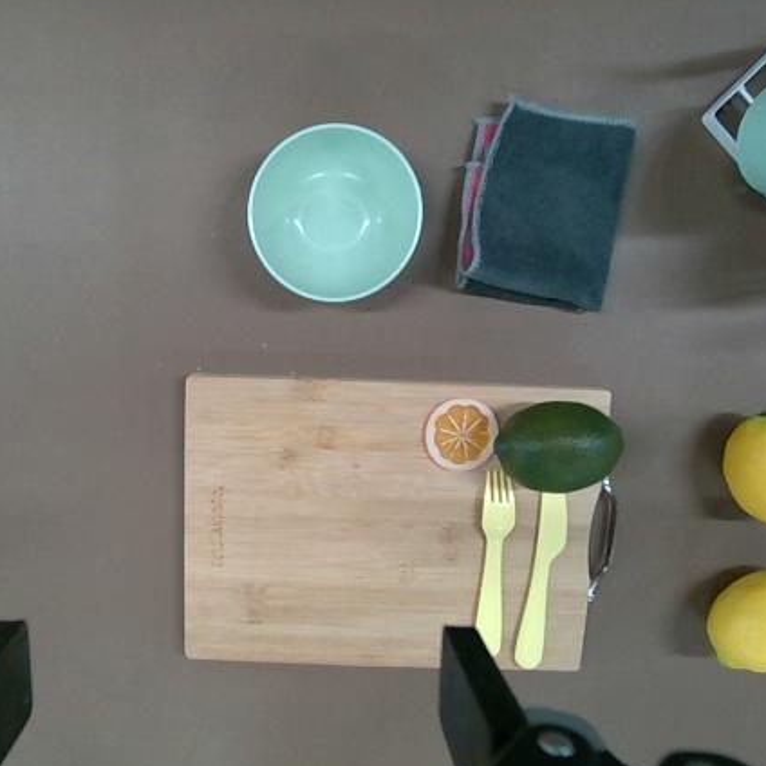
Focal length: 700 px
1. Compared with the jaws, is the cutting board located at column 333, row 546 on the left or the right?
right
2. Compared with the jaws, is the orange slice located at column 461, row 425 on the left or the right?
right
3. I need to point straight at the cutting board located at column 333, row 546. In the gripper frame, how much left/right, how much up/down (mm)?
51 mm to the right; 114 mm down
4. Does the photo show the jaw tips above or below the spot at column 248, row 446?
below
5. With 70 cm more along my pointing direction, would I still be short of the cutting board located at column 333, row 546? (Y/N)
N
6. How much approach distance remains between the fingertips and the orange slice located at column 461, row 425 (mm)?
approximately 378 mm
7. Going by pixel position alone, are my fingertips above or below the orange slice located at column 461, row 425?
below
